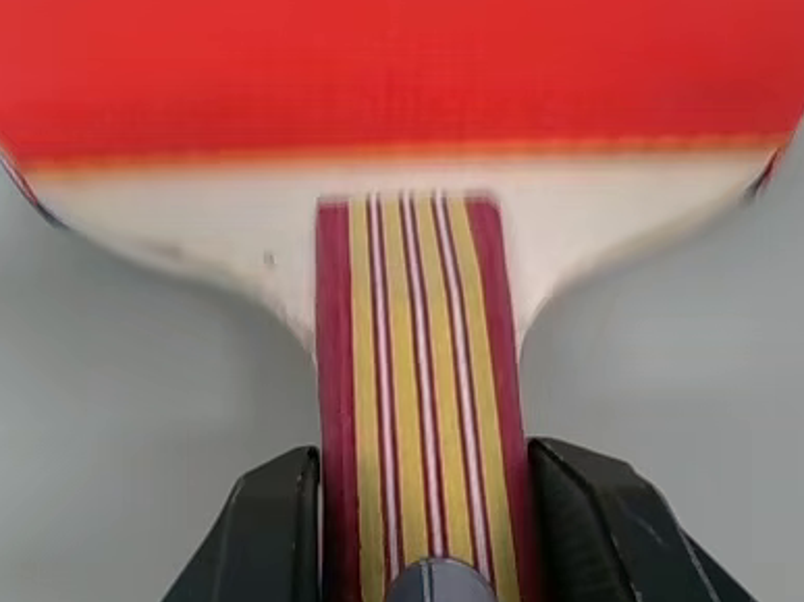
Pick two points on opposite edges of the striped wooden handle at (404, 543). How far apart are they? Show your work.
Real span ≈ 2.1 cm
Opposite edges: (328, 545), (535, 541)
Apparent span = sqrt((535 - 328)^2 + (545 - 541)^2) = 207 px
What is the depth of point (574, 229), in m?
0.107
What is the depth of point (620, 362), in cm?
12.1
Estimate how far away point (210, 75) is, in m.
0.112
